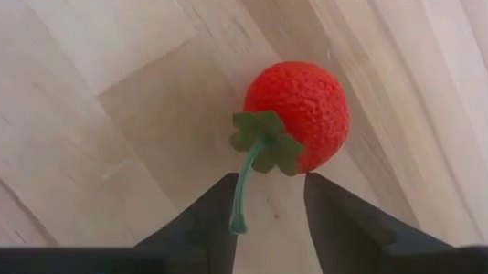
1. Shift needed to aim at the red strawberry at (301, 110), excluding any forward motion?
Right by 0.6 cm, then up by 2.9 cm
